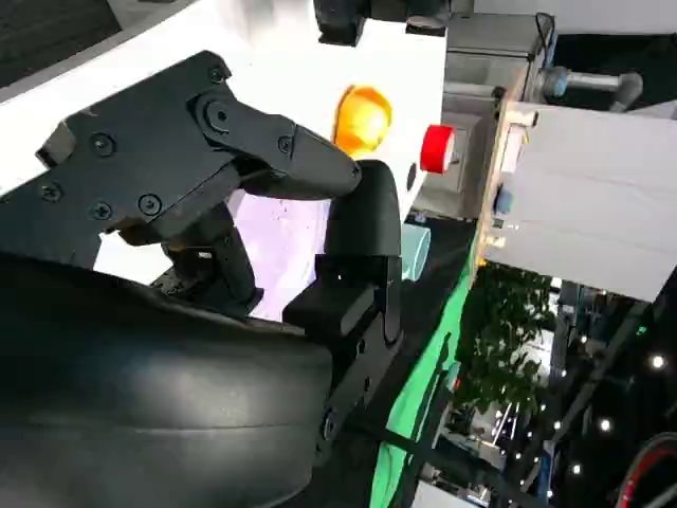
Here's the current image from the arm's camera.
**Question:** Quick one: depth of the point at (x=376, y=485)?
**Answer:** Looks like 806 millimeters.

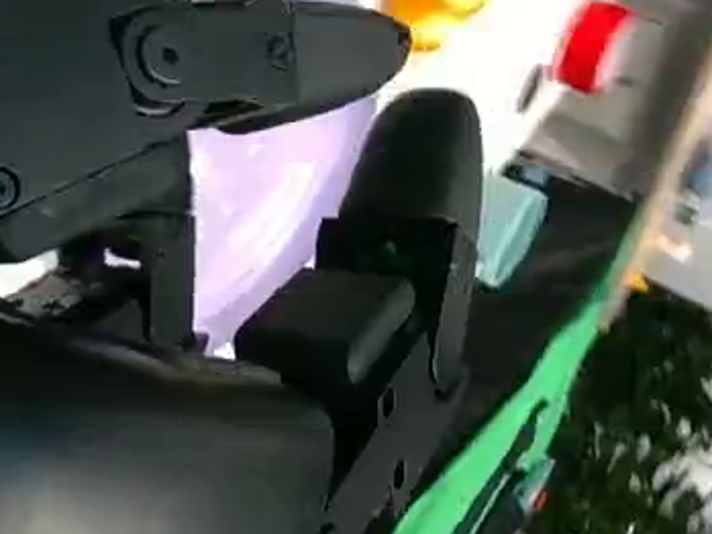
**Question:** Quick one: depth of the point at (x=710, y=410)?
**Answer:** Looks like 4267 millimeters.

